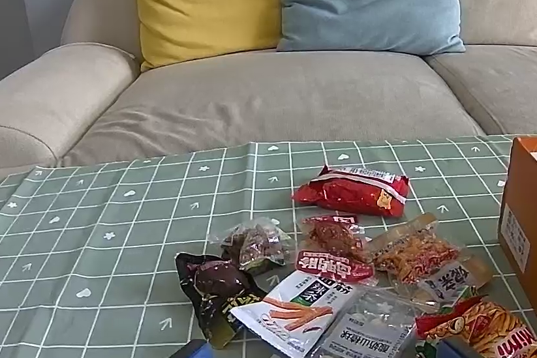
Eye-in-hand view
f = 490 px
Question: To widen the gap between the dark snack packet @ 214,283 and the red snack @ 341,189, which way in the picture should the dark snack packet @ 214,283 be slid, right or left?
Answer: left

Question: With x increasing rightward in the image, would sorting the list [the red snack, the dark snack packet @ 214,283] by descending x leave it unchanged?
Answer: yes

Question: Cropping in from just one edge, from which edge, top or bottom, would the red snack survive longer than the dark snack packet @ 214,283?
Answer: bottom

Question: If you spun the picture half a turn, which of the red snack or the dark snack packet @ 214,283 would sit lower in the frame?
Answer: the red snack

